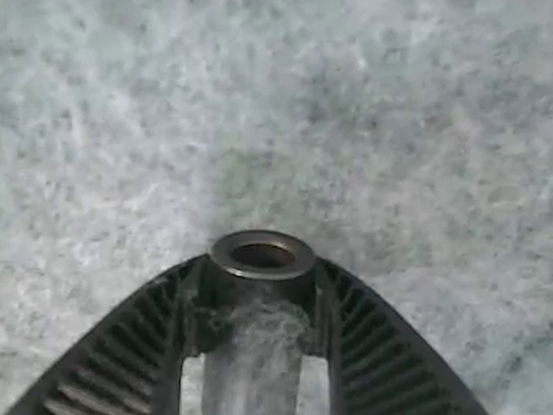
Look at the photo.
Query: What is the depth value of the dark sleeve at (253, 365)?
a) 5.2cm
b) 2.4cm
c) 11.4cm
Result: c)
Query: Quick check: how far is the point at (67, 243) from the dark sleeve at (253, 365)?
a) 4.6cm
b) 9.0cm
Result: a)
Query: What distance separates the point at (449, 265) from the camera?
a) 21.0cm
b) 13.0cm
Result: b)
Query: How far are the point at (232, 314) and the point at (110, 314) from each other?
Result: 2.0cm
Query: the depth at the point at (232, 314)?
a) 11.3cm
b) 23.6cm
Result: a)
